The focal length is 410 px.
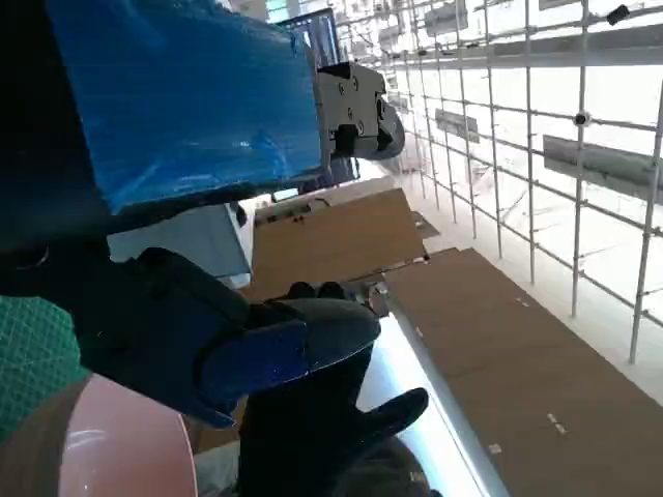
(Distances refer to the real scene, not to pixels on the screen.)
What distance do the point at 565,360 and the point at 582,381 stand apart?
14.9cm

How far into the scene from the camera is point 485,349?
2386 mm

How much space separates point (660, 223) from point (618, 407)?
1139mm

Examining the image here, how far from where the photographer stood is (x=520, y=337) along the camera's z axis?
7.857ft

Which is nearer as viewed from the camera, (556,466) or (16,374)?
(16,374)

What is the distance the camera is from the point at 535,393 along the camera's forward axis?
2.040 m

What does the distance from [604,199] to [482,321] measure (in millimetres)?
1143

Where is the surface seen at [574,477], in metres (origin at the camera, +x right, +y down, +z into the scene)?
(1.009, 0.937, 1.661)

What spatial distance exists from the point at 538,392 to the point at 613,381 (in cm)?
36.2

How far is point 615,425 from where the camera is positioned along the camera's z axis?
71.22 inches

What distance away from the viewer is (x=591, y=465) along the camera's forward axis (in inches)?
66.46

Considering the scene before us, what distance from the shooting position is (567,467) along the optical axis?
5.585 feet

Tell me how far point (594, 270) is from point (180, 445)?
316.2 centimetres

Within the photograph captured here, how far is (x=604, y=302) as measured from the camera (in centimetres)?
277.6

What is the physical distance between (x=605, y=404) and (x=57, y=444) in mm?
2299

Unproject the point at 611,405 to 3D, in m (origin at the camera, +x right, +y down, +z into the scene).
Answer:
(1.324, 0.726, 1.890)

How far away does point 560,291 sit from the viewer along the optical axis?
308.4 centimetres

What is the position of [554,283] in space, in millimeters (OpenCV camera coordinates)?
(1750, 251, 3144)

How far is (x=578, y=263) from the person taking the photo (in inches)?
114.82
